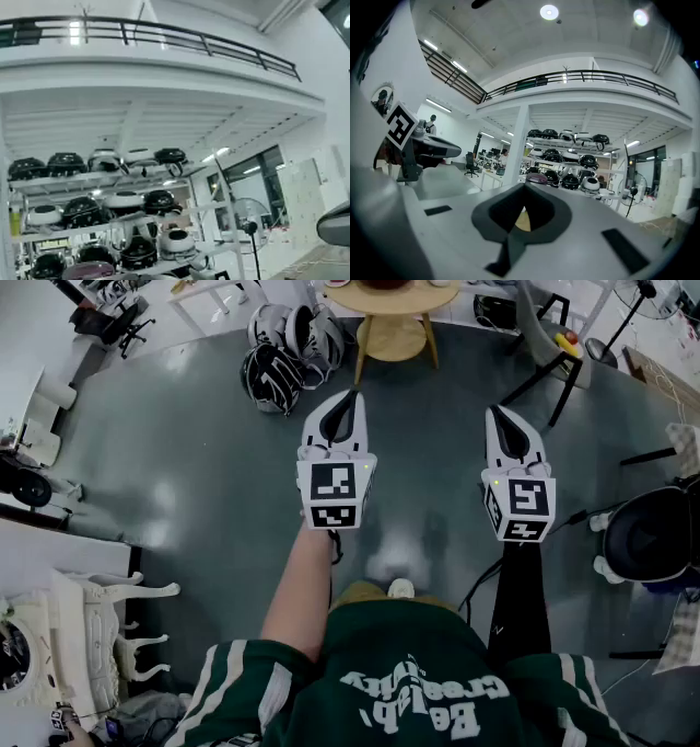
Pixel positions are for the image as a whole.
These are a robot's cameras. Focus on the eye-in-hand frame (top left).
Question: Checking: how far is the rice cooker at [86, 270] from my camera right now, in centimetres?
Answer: 70.3 centimetres

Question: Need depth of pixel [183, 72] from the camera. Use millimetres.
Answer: 2183 millimetres

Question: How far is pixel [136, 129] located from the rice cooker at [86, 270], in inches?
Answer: 102.9 inches

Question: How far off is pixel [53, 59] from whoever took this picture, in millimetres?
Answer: 1521 millimetres

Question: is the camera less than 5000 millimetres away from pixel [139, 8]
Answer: Yes

